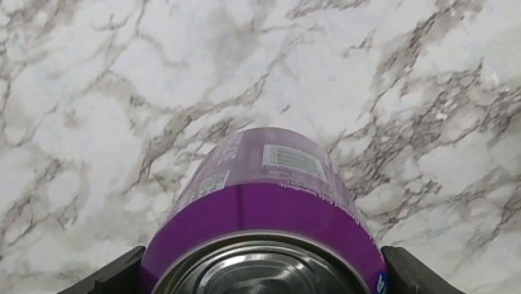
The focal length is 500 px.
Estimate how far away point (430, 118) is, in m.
0.404
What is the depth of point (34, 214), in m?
0.430
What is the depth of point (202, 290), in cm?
11.0
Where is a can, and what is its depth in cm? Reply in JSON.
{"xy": [266, 284], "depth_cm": 10.9}
